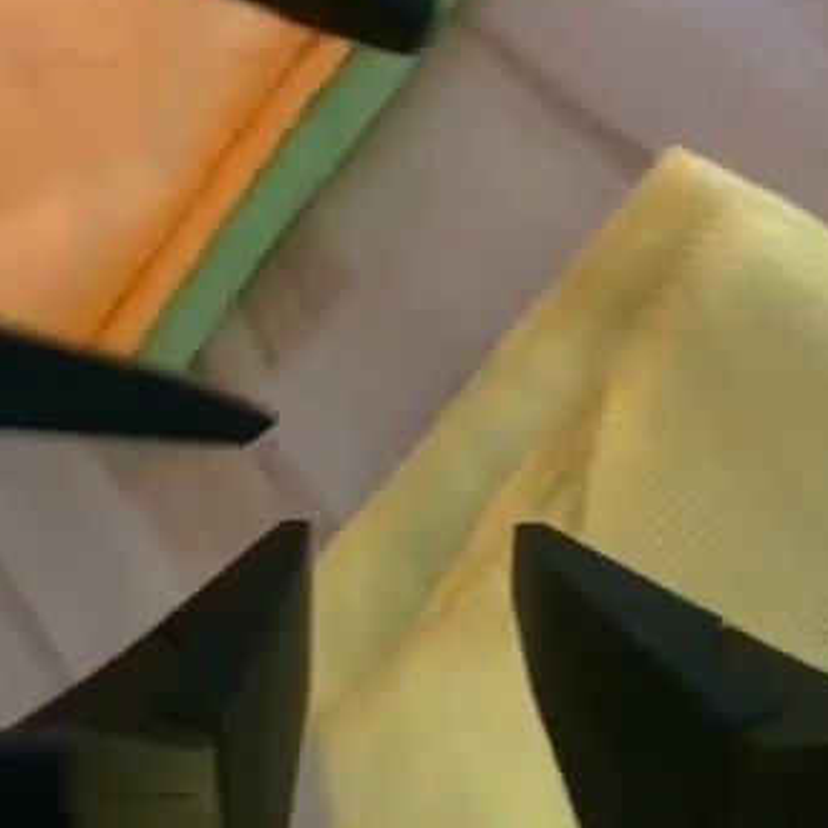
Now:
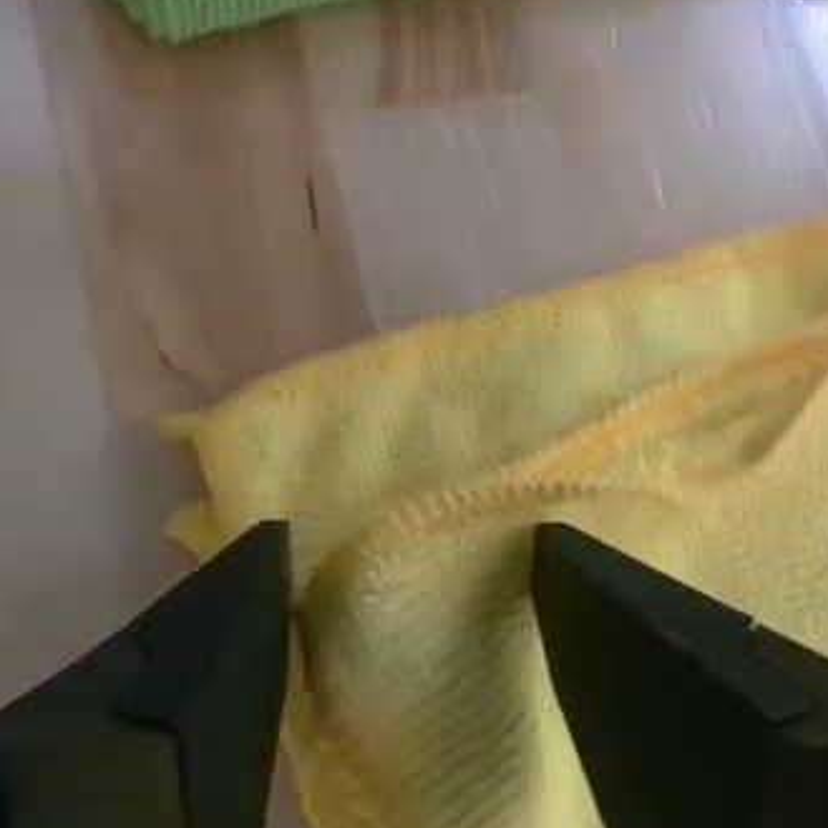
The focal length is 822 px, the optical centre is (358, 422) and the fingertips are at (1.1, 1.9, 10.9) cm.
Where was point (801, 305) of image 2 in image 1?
[610, 323]
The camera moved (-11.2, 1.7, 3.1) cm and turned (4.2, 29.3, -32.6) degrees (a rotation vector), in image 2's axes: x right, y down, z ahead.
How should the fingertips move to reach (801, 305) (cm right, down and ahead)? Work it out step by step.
Match in image 1: (610, 323)
Lens distortion: small
Without the rotation = (610, 323) rotated by (-4.2, -29.3, 32.6) degrees = (198, 414)
Shift in x = 198 - 801 = -603 px
Pixels from centre = 198 - 358 = -160 px
Depth = (focal length * move right - pixels from centre * move ahead) / shift = (822 * (-11.2) - (-160) * 3.1) / (-603) = (-9206.4 - (-496)) / (-603) = -8710.4 / (-603) = 14.4 cm
Right of the camera = (x - centre x) * depth / focal length = (801 - 358) * 14.4 / 822 = 7.8 cm
Down from the camera = (y - centre y) * depth / focal length = (305 - 422) * 14.4 / 822 = -2.0 cm
Offset = (right, down, depth) - fingertips = (7.8, -2.0, 14.4) - (1.1, 1.9, 10.9) = (6.7, -3.9, 3.5) cm
Would the fingertips close on that exact spot? no
